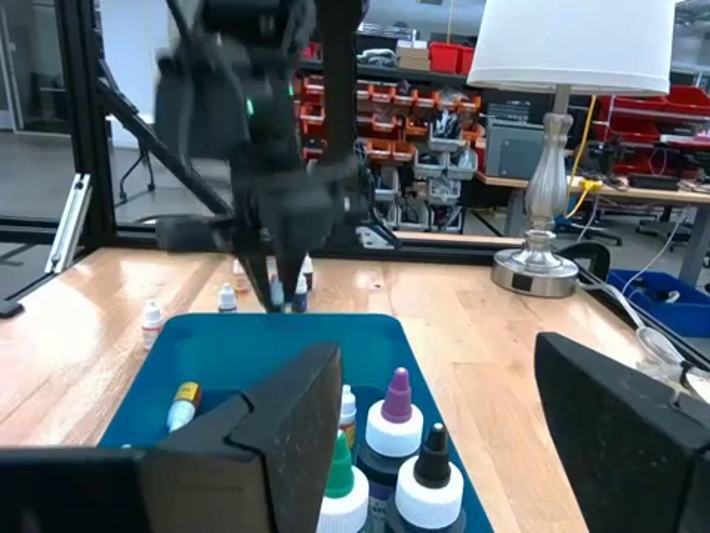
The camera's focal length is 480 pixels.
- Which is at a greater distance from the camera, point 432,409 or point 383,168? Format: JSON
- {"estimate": "point 383,168"}
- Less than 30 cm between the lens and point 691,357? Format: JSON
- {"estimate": false}
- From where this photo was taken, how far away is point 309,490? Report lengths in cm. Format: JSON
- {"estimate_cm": 7.8}
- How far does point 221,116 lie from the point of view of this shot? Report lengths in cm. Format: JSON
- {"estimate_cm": 31.0}
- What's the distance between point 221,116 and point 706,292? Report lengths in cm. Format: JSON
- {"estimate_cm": 299.9}
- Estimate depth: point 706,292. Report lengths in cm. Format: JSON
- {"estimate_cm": 250.1}
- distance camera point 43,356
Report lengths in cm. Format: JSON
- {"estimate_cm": 45.6}
